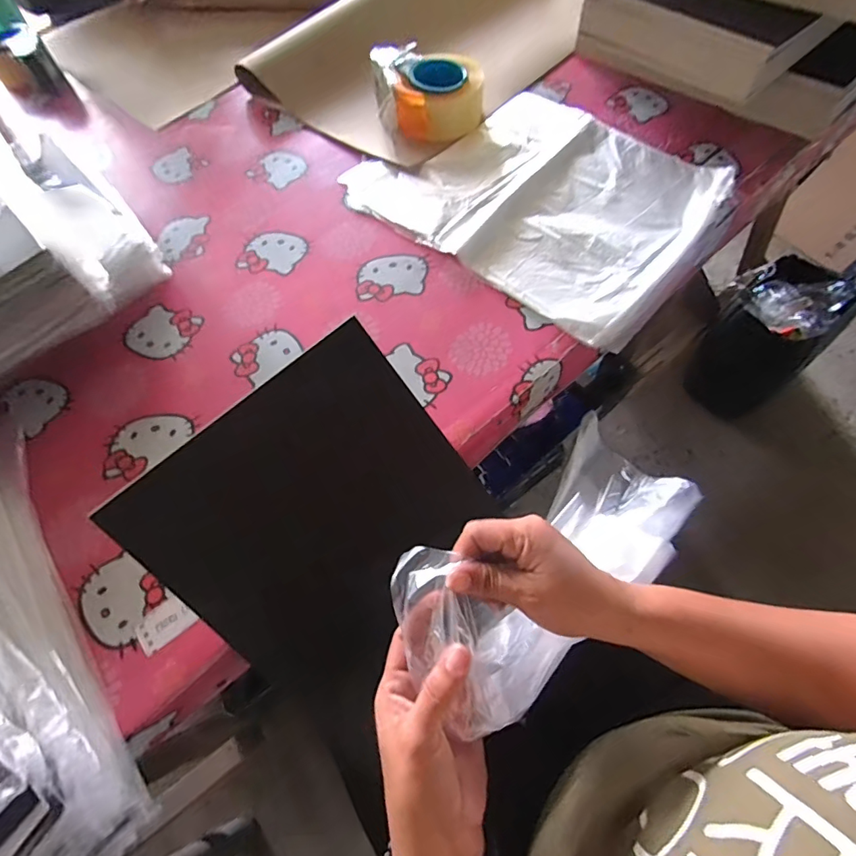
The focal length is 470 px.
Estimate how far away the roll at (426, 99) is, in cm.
66.9
